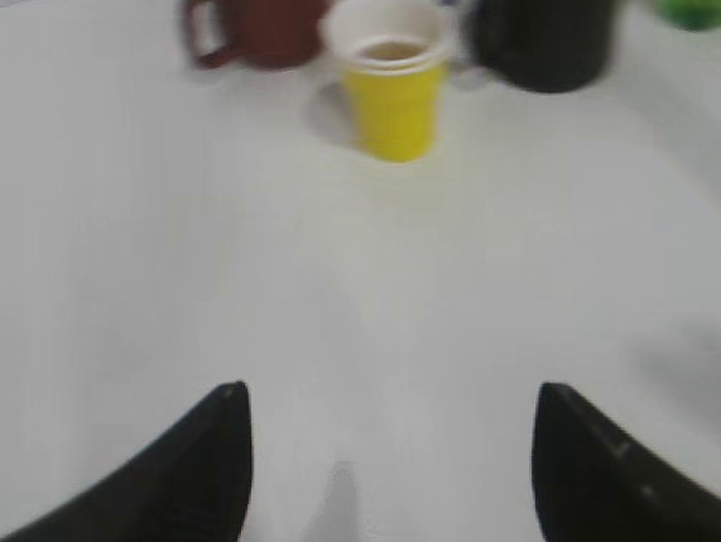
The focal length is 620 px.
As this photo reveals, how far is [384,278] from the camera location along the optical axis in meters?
0.341

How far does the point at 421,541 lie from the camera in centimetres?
26.0

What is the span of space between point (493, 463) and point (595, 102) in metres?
0.262

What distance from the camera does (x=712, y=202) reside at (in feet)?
1.170

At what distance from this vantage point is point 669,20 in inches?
18.27

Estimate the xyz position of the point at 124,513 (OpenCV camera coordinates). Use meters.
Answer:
(-0.027, 0.028, 0.074)

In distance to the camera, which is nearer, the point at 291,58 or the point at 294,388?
the point at 294,388

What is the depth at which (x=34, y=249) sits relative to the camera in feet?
1.219

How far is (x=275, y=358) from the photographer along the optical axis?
0.316 meters

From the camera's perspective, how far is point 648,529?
7.5cm

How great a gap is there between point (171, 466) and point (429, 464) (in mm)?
211

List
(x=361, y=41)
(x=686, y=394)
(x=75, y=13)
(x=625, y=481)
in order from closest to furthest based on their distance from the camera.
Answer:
(x=625, y=481) < (x=686, y=394) < (x=361, y=41) < (x=75, y=13)

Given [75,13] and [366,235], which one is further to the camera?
[75,13]

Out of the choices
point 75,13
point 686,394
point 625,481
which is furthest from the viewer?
point 75,13

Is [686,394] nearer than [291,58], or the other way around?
[686,394]

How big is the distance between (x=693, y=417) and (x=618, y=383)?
3.4cm

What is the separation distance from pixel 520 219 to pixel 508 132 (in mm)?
77

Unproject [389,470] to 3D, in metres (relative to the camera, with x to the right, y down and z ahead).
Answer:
(0.013, 0.089, 0.278)

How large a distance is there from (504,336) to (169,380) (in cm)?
16.9

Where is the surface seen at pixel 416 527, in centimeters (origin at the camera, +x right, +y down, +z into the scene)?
(2.3, 10.7, 26.3)

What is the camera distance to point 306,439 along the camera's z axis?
289 mm

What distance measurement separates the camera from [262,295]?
0.341m

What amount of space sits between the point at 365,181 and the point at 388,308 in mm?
97
